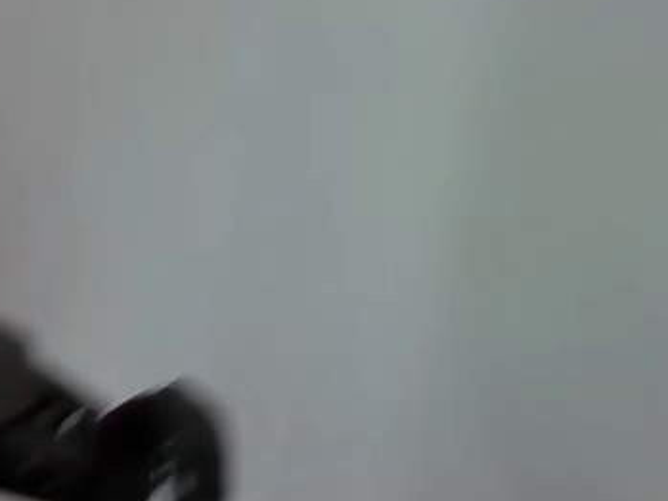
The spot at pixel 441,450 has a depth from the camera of 50 centimetres.
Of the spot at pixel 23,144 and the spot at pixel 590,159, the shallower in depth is the spot at pixel 590,159.
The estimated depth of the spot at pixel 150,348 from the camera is 70 centimetres.
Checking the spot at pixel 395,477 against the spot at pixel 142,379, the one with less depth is the spot at pixel 395,477.
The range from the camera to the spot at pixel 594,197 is 42 centimetres.
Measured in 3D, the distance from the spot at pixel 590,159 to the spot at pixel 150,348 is 36 centimetres.
